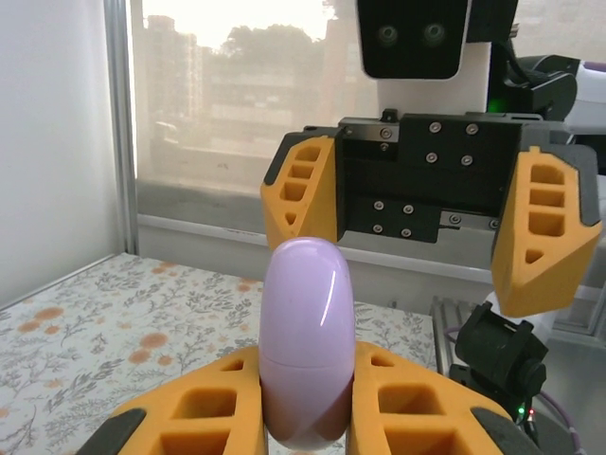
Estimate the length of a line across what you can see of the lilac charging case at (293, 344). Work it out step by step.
Real size ~ 1.9 cm
Edge pixels: (258, 344), (354, 344)
Size in pixels = 354 - 258 = 96 px
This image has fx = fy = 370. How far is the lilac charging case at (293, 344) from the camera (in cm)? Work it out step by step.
Distance = focal length * real size / size in pixels = 370 * 1.9 / 96 = 7.3 cm
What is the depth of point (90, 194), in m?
0.83
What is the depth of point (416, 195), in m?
0.19
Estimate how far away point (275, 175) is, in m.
0.16
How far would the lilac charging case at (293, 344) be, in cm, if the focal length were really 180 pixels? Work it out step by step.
Distance = focal length * real size / size in pixels = 180 * 1.9 / 96 = 3.6 cm
